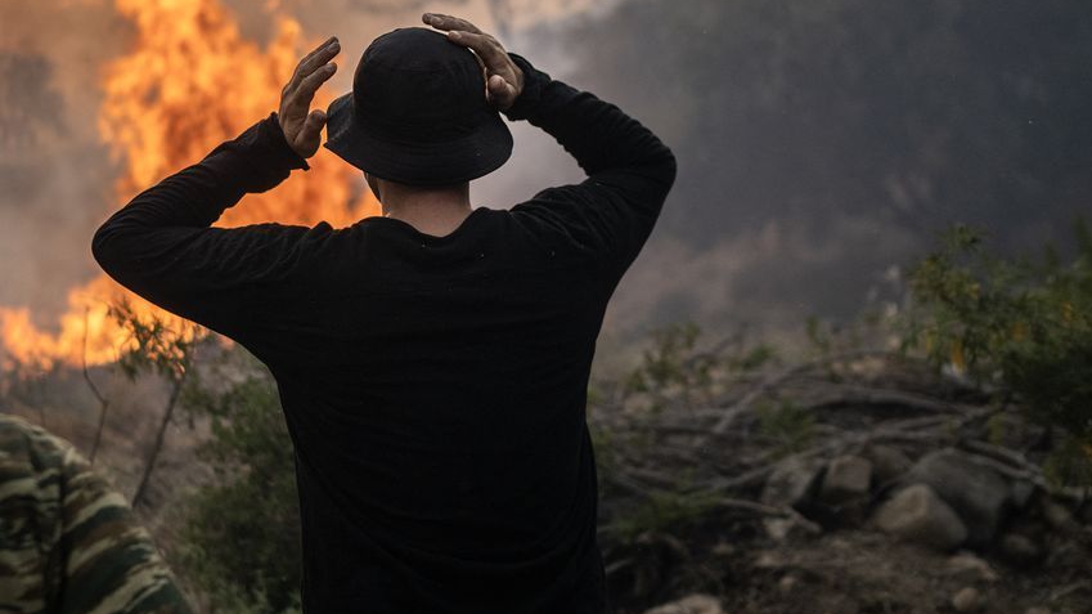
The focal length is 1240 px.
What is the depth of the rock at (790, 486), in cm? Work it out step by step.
Edges: (763, 503), (825, 462)
Actual span: about 37.6 cm
Span in the image = sqrt((825 - 763)^2 + (503 - 462)^2) = 74 px
Depth = focal length * actual span / span in the image = 1240 * 37.6 / 74 = 630.1 cm
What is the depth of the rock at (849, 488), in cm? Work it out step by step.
Edges: (844, 454), (844, 523)
Actual span: about 33.6 cm
Span in the image = 523 - 454 = 69 px
Depth = focal length * actual span / span in the image = 1240 * 33.6 / 69 = 603.8 cm
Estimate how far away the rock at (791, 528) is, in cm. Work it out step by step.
Edges: (765, 535), (819, 526)
Actual span: about 26.5 cm
Span in the image = sqrt((819 - 765)^2 + (535 - 526)^2) = 55 px
Depth = focal length * actual span / span in the image = 1240 * 26.5 / 55 = 597.5 cm
